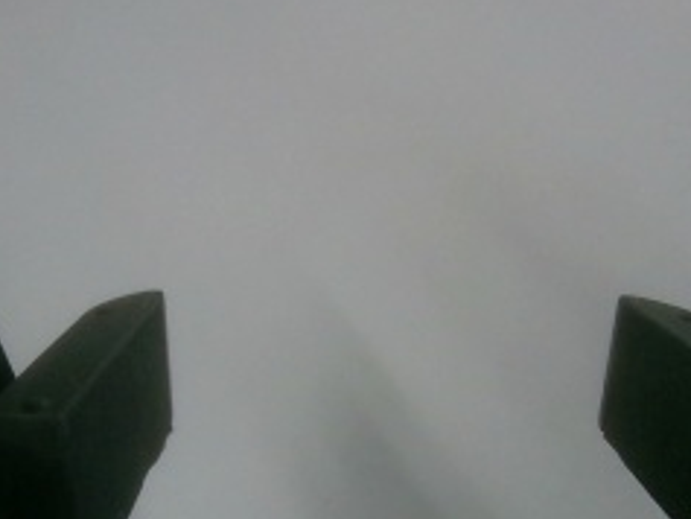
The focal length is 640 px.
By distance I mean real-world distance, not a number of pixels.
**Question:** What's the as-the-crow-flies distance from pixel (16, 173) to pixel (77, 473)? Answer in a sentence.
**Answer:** The actual distance between pixel (16, 173) and pixel (77, 473) is close to 0.187 m.

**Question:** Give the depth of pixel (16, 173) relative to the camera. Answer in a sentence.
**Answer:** The camera's distance to pixel (16, 173) comes out to 0.222 m.

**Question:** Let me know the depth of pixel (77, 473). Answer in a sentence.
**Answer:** From where the picture was taken, pixel (77, 473) is about 0.066 m away.

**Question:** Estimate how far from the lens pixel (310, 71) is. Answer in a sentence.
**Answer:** The camera sees pixel (310, 71) at a depth of 0.246 m.

